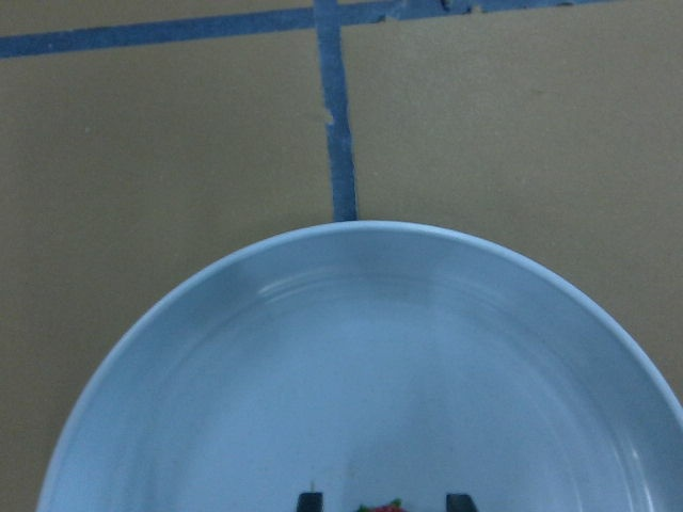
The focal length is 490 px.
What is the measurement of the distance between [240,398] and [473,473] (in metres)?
0.084

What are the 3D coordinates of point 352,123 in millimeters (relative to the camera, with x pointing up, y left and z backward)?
(52, -4, -194)

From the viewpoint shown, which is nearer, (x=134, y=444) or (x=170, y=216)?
(x=134, y=444)

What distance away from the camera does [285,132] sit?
0.194 meters

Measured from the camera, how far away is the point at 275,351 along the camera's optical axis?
176 mm

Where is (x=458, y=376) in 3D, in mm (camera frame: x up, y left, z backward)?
(-43, -41, -174)

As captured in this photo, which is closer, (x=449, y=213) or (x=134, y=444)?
(x=134, y=444)

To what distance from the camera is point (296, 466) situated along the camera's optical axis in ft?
0.558

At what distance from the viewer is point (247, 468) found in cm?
17.0

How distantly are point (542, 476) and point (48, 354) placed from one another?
0.593ft

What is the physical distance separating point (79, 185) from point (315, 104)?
0.320ft

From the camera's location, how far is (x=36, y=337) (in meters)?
0.182

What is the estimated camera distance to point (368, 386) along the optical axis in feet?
0.572

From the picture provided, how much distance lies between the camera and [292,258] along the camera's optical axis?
170 millimetres

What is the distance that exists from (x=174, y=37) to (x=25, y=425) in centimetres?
15.9

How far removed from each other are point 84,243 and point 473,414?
157mm

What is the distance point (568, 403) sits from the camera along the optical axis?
0.169 metres

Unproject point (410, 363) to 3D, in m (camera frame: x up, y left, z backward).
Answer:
(-0.039, -0.024, -0.175)

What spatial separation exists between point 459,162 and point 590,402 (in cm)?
9.7

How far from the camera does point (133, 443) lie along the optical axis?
163 millimetres
